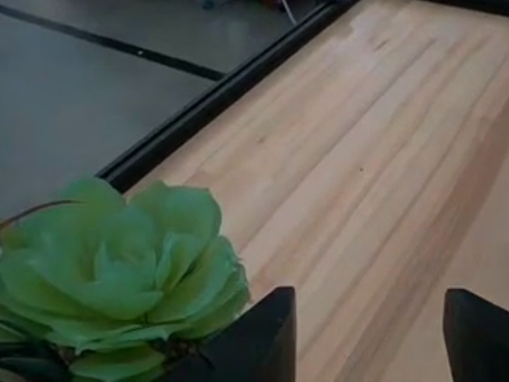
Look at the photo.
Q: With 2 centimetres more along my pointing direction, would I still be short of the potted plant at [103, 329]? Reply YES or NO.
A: YES
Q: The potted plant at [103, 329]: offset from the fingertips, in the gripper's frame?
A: Shift 8.2 centimetres to the left, 3.1 centimetres down and 4.4 centimetres forward.
